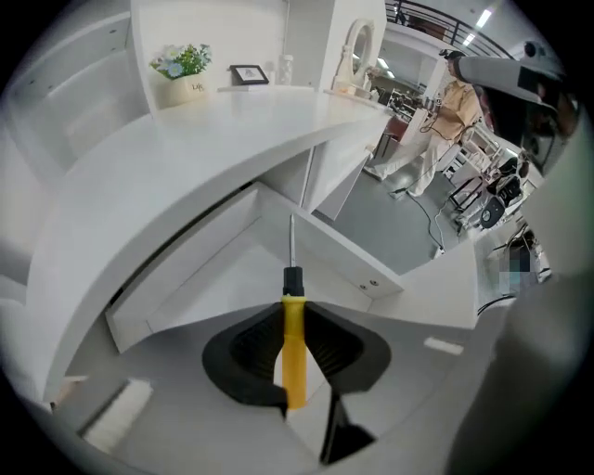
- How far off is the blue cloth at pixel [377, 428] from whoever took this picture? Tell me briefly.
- I don't see any blue cloth in this image.
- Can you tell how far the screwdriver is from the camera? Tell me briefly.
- Roughly 9.4 centimeters.
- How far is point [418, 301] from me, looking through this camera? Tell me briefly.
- That's 13.5 centimeters.
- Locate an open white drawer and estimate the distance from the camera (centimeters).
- [223, 288], 21.8 centimeters
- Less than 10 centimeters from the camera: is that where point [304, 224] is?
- No.
